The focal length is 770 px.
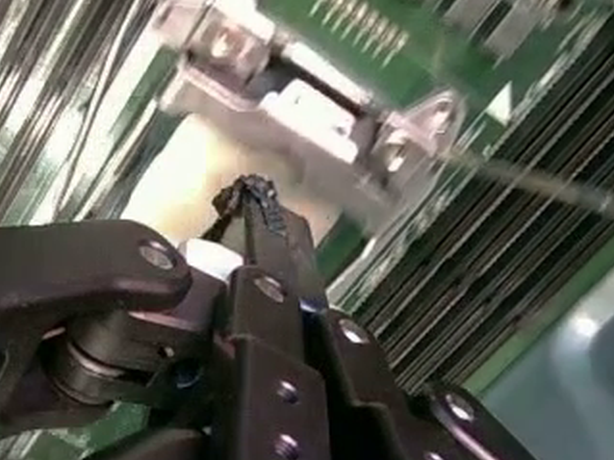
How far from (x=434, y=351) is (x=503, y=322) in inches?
0.75

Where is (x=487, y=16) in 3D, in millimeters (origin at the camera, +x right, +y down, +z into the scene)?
(37, -44, 168)

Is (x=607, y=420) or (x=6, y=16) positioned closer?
(x=6, y=16)

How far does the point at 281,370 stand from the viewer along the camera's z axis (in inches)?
3.93

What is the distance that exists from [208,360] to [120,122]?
0.075m

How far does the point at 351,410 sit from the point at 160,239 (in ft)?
0.131

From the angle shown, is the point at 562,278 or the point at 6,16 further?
the point at 562,278

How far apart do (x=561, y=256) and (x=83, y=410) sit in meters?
0.132

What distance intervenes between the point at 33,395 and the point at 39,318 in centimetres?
1.7

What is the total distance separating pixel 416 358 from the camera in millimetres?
208

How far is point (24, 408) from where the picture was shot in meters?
0.101

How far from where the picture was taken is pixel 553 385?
0.664ft

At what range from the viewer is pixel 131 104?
16.9 cm

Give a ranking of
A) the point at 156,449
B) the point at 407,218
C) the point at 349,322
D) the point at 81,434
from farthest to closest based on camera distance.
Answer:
the point at 81,434
the point at 407,218
the point at 349,322
the point at 156,449

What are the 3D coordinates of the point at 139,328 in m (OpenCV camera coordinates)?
(-0.024, 0.014, 0.108)

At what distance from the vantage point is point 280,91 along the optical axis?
0.170 metres

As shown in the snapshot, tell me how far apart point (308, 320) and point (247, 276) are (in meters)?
0.015

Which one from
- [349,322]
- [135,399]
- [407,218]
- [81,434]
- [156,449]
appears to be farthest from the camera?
[81,434]

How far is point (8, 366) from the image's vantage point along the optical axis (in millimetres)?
96

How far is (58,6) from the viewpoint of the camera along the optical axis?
157mm

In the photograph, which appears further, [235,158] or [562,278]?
[562,278]

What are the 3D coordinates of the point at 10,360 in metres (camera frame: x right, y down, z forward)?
(-0.039, 0.017, 0.095)

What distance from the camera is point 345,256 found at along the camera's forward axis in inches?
7.56
